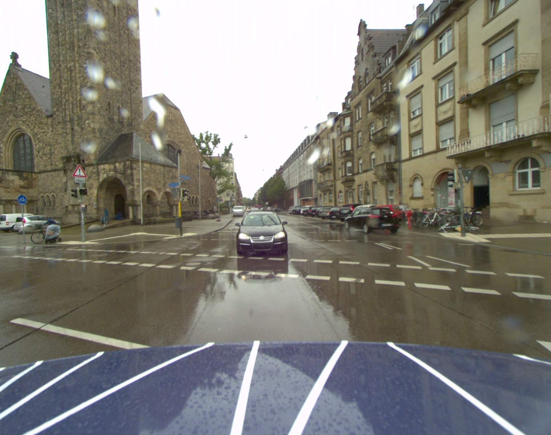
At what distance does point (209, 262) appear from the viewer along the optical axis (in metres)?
8.24

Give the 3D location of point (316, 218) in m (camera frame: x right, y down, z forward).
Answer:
(5.09, 0.14, 34.04)

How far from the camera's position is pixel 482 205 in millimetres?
19008

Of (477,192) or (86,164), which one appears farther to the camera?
(86,164)

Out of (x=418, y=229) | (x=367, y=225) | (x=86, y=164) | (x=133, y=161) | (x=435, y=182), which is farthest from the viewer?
(x=86, y=164)

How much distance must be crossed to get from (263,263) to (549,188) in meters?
15.9

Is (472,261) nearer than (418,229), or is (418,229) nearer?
(418,229)

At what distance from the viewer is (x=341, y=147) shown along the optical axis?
39.6m

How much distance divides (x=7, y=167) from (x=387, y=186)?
48064 mm

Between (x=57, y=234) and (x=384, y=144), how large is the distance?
100 feet

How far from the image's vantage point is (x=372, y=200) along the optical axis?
108ft

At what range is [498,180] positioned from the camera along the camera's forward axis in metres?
17.0

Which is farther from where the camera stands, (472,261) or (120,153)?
(120,153)

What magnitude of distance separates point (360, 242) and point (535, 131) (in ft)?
36.1

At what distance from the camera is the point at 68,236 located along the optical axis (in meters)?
18.7

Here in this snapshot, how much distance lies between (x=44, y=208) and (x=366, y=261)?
37.5 m

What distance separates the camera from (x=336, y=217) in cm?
2883

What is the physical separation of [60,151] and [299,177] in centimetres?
5777

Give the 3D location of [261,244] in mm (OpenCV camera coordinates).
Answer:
(-498, 904, 8691)

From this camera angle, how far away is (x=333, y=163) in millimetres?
45230

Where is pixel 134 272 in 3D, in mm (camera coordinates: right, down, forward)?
(-3956, 1552, 7039)

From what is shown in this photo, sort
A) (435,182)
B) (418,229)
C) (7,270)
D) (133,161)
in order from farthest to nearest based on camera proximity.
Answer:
(133,161), (435,182), (418,229), (7,270)

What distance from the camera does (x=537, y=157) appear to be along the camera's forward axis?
1472cm
